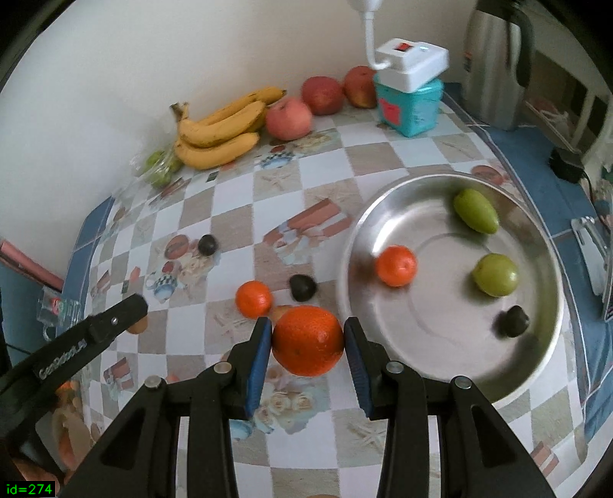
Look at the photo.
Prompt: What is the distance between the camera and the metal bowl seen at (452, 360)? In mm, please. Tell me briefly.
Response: Somewhere near 166 millimetres.

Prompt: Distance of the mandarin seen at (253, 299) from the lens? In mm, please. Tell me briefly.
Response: Looks like 212 millimetres.

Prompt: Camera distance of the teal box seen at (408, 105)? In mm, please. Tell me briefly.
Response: Roughly 231 millimetres.

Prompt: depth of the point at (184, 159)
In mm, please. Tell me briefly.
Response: Roughly 354 millimetres.

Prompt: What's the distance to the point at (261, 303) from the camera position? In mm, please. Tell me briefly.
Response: Roughly 213 millimetres.

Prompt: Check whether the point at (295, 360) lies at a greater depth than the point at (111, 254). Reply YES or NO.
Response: NO

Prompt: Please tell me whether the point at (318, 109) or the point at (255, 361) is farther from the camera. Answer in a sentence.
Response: The point at (318, 109) lies farther out.

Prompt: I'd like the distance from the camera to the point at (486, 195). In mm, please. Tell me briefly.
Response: Depth: 193 millimetres.

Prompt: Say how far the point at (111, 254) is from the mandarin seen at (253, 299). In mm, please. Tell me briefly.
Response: About 390 millimetres, straight-line.

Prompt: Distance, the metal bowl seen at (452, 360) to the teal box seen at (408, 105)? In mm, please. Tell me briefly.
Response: Around 298 millimetres.

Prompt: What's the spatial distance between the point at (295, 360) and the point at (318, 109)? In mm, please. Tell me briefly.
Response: About 377 millimetres, straight-line.

